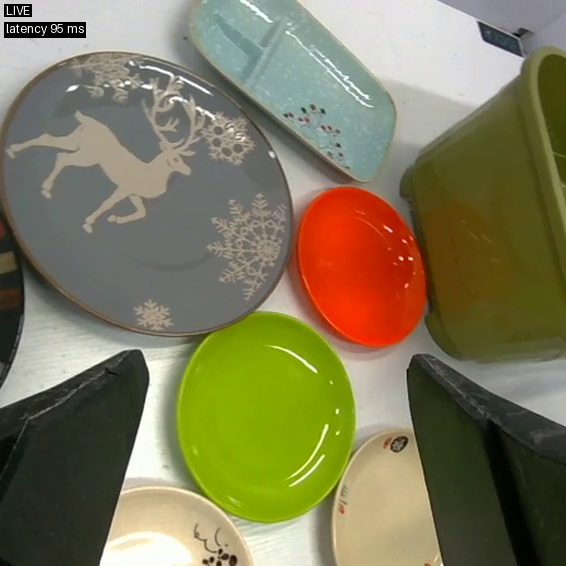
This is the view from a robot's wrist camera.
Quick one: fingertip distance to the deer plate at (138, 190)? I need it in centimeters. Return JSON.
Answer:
{"result_cm": 25.9}
